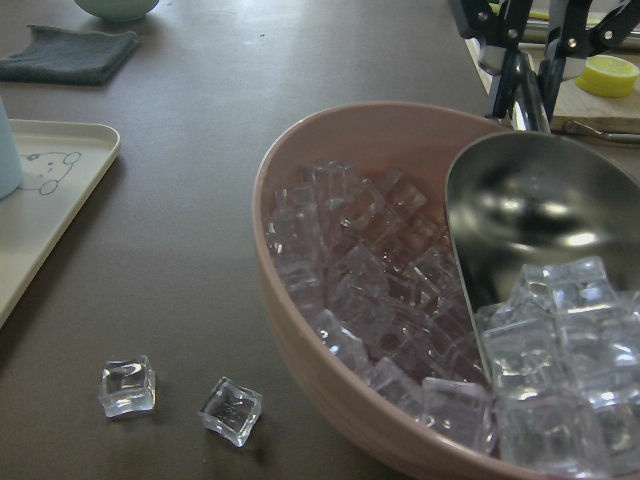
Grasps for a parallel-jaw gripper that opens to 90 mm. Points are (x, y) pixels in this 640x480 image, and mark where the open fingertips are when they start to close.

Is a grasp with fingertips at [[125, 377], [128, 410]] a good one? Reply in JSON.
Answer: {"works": false, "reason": "too_narrow"}

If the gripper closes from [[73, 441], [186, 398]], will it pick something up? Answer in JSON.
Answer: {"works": false, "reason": "slips"}

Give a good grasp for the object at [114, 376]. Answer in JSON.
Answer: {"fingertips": [[80, 401], [176, 382]]}

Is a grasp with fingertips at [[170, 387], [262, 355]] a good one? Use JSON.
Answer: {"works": false, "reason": "misses"}

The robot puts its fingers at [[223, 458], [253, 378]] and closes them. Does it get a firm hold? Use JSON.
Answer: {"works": true}

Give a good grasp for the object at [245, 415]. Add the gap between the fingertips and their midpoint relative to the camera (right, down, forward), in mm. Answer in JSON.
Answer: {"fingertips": [[181, 426], [282, 398]], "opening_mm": 52, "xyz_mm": [-44, 86, 236]}

